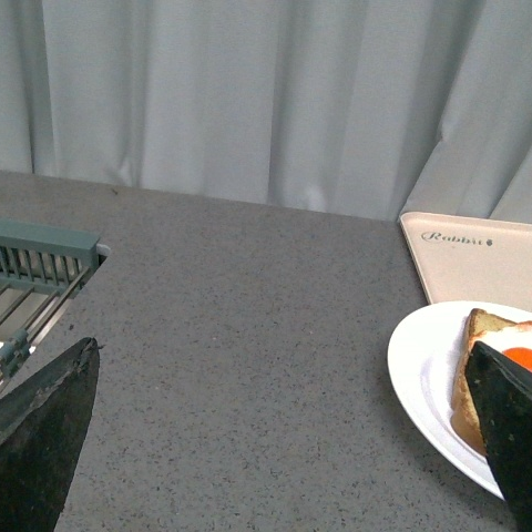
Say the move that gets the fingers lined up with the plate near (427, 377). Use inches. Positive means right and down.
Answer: +6.2, +8.1
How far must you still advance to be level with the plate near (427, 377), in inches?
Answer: 8.4
